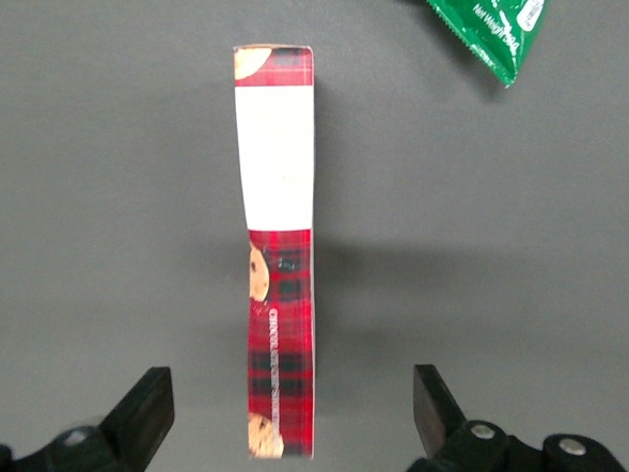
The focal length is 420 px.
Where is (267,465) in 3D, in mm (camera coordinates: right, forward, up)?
(-41, 364, -201)

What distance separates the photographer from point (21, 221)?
32.9 cm

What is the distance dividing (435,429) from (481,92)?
244mm

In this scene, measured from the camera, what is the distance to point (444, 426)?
4.37 inches

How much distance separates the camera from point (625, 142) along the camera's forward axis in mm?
288

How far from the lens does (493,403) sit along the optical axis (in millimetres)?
337

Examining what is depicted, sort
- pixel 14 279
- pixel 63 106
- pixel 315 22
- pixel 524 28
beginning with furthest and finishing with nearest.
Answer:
1. pixel 14 279
2. pixel 63 106
3. pixel 315 22
4. pixel 524 28

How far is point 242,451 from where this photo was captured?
0.362 metres

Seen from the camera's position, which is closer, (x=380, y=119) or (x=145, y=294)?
(x=380, y=119)

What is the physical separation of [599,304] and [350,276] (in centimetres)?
19.3

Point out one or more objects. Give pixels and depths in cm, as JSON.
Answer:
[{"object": "red cookie box", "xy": [278, 252], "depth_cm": 23.4}]

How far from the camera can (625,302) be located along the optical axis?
0.313m

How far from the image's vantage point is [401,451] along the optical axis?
352 mm

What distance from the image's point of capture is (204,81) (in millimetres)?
297

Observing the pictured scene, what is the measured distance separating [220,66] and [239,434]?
0.982 feet

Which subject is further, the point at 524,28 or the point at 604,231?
the point at 604,231

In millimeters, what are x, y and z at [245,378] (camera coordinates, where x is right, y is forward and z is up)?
(-58, 347, -119)

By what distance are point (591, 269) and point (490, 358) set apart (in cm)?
10.2
